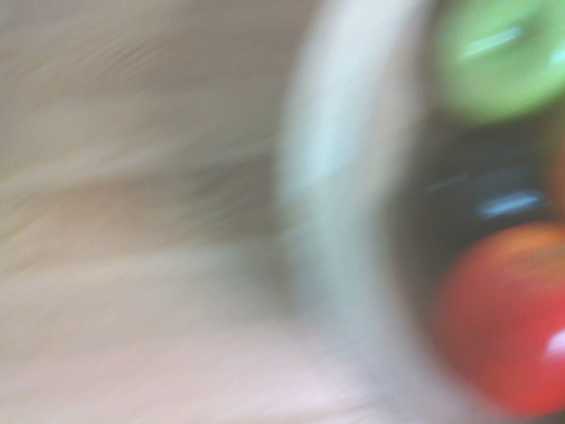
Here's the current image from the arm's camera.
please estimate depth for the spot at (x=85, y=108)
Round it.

The picture puts the spot at (x=85, y=108) at a depth of 14 inches.

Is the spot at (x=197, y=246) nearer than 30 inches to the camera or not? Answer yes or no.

yes

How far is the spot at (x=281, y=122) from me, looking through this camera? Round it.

From the lens, the spot at (x=281, y=122) is about 14 inches away.

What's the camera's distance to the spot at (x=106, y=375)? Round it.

From where the picture was taken, the spot at (x=106, y=375) is about 13 inches away.

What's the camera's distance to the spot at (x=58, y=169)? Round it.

From the viewpoint of this photo, the spot at (x=58, y=169) is 14 inches away.

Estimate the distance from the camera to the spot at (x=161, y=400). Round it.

The spot at (x=161, y=400) sits 13 inches from the camera.

